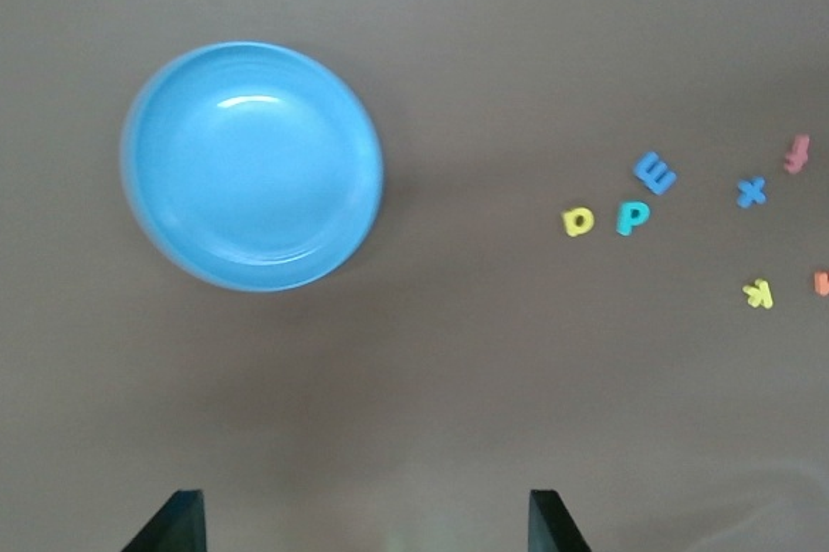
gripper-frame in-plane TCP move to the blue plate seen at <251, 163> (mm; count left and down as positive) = +114, -143
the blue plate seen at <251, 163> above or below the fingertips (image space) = above
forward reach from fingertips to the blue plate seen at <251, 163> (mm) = 298
